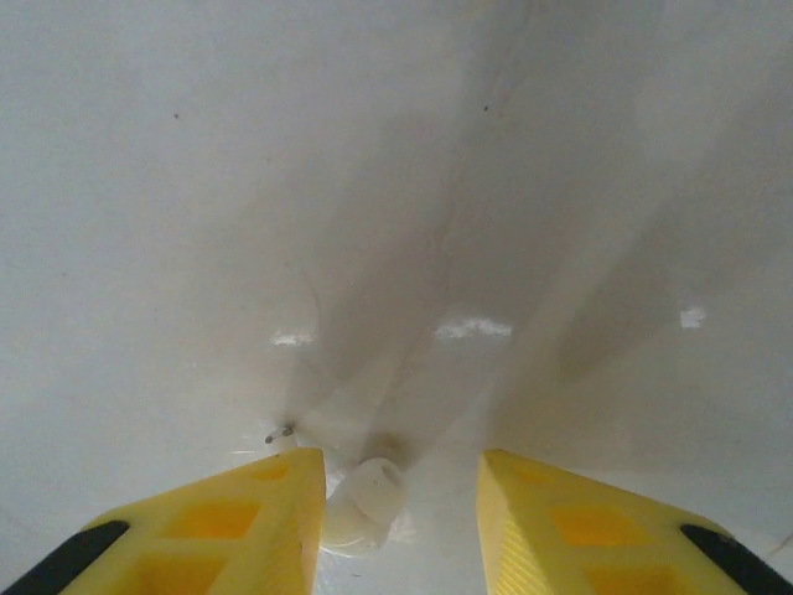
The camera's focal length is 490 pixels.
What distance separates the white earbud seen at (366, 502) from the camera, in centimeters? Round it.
It's roughly 9 centimeters from the lens.
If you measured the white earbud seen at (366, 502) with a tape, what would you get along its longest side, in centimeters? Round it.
Best guess, 2 centimeters.
